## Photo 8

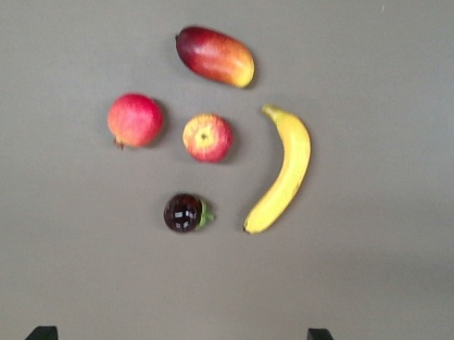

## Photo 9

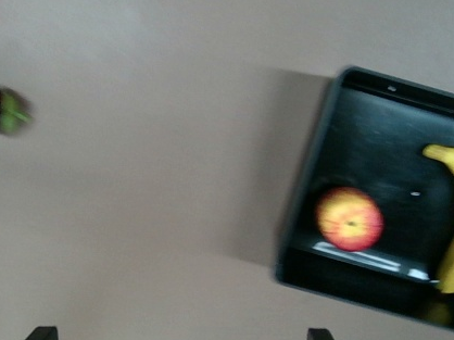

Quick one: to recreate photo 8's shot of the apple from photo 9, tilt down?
yes
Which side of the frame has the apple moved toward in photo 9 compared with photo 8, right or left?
right
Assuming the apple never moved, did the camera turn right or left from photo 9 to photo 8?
right
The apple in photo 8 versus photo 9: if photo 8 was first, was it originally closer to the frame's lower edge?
no
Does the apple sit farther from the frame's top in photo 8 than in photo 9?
no
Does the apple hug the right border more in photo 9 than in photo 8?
yes
